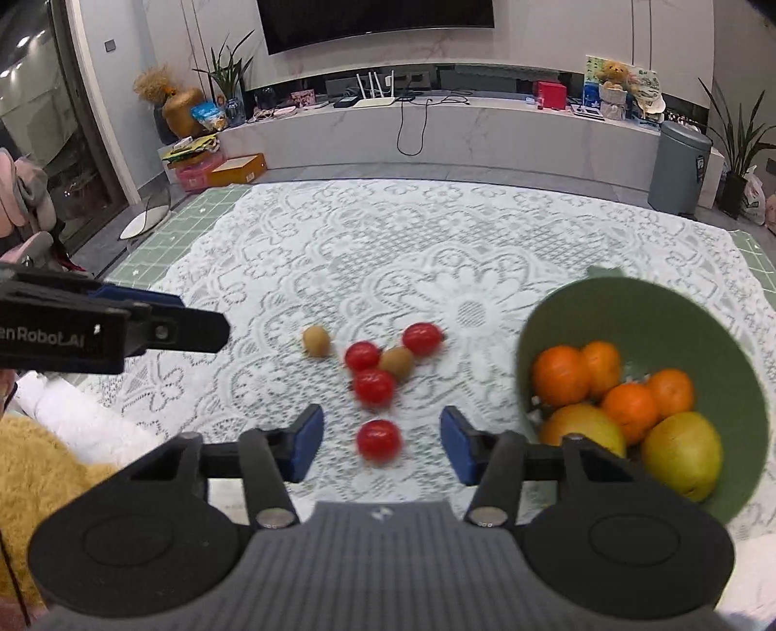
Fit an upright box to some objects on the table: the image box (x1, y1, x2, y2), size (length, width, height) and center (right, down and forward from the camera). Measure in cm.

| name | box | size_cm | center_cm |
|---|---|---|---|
| red tomato | [356, 419, 403, 464] | [3.0, 2.6, 2.4] | [-0.5, 9.1, 24.4] |
| red tomato | [353, 368, 395, 407] | [3.0, 2.2, 2.5] | [-1.1, 6.0, 27.6] |
| small brown fruit | [378, 347, 414, 382] | [2.4, 2.3, 2.2] | [0.8, 4.2, 29.4] |
| red tomato | [344, 341, 381, 373] | [2.8, 2.0, 2.3] | [-1.9, 3.9, 30.1] |
| red tomato | [402, 323, 444, 357] | [2.7, 2.6, 2.5] | [2.9, 2.4, 30.6] |
| small brown fruit | [302, 325, 331, 358] | [2.2, 2.1, 2.3] | [-6.2, 2.6, 32.2] |

